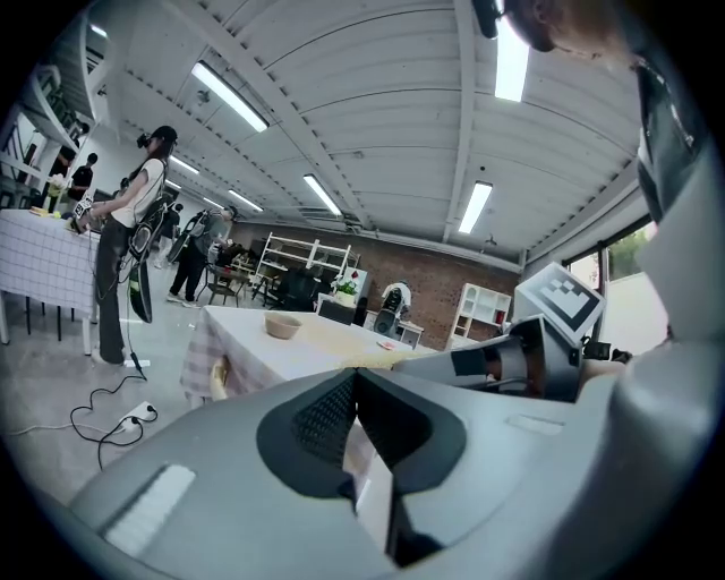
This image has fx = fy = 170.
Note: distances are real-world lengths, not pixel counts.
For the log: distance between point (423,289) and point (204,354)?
3.86 meters

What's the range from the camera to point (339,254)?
4.28 meters

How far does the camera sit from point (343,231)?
4.58 meters

